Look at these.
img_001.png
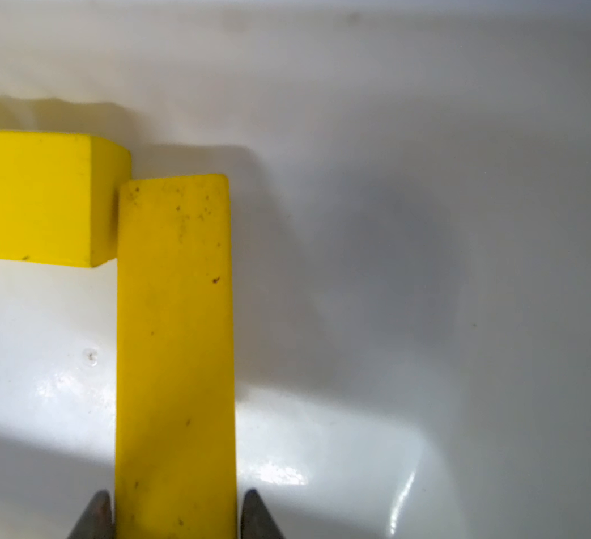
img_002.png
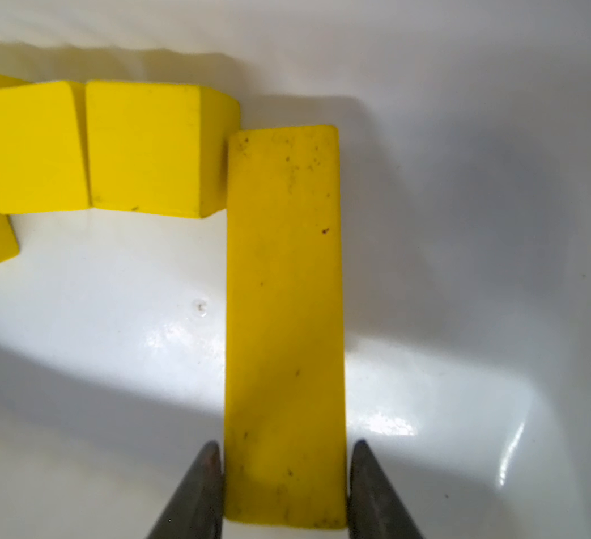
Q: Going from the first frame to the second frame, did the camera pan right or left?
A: left
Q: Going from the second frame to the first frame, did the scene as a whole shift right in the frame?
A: no
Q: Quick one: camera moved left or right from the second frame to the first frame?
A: right
